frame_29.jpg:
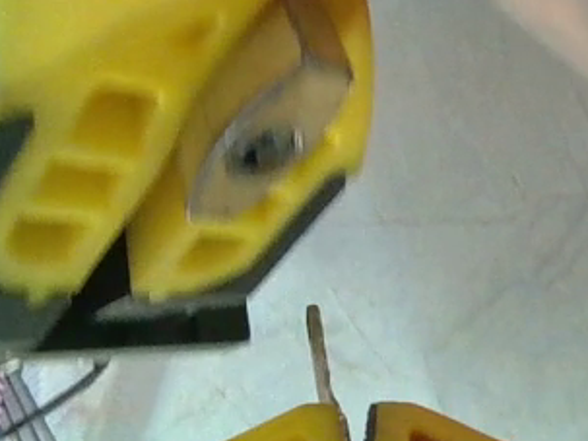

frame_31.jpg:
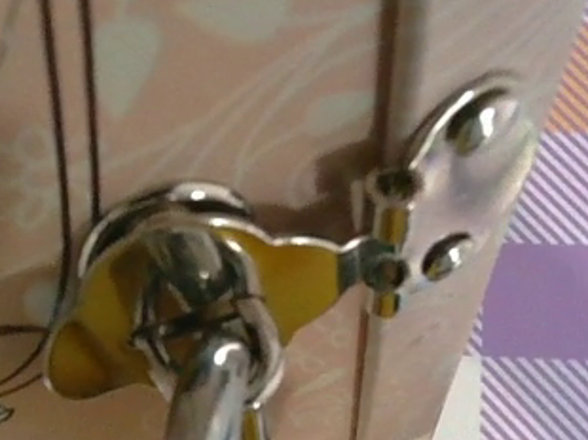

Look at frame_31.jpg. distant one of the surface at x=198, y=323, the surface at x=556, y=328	The surface at x=556, y=328.
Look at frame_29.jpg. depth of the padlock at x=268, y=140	4 inches.
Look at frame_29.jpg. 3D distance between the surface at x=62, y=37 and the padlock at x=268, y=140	1 inch.
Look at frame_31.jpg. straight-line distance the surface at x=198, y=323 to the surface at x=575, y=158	23 inches.
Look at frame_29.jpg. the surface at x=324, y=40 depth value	4 inches.
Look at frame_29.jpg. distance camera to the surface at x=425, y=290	10 inches.
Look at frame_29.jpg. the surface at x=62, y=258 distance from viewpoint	4 inches.
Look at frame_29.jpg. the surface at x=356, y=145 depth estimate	5 inches.
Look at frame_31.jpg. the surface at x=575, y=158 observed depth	23 inches.
